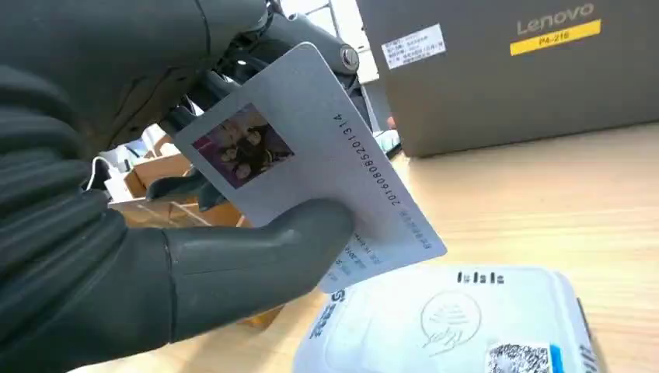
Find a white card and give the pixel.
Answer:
(310, 167)

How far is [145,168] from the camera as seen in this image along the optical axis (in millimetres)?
358

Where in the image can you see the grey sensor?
(450, 323)
